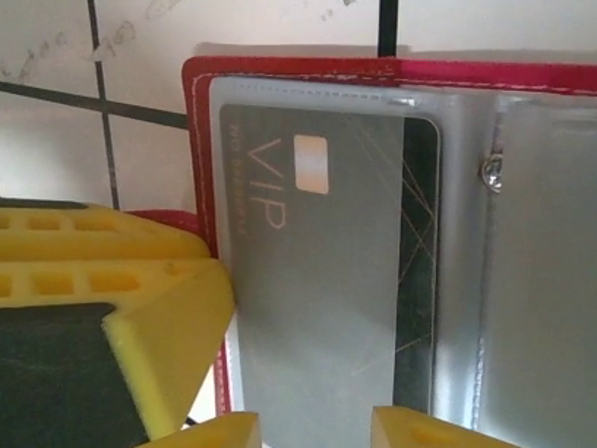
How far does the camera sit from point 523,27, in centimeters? about 8.5 centimeters
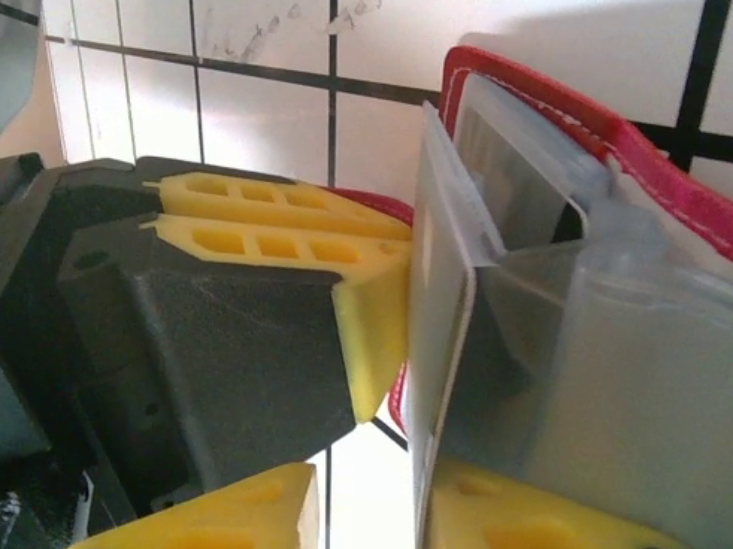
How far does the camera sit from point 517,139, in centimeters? about 10.6 centimeters
